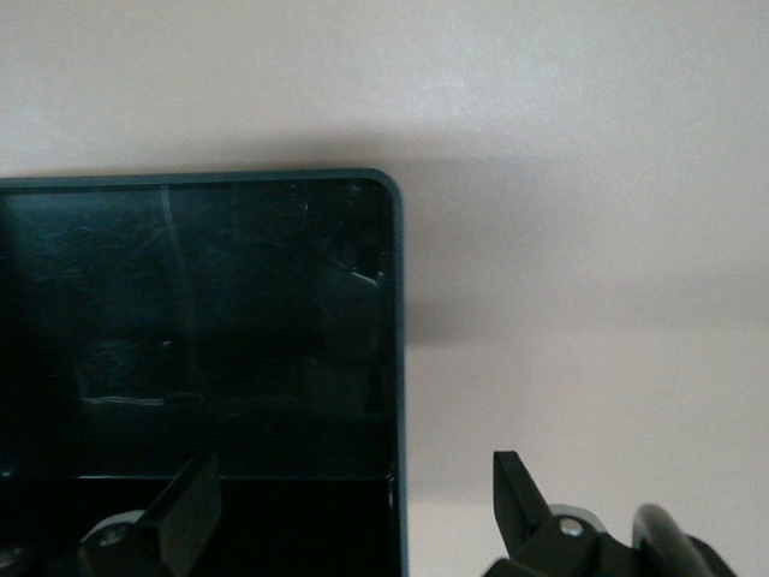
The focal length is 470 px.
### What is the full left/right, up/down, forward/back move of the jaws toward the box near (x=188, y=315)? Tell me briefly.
About 12.1 centimeters left, 2.6 centimeters up and 15.1 centimeters forward.

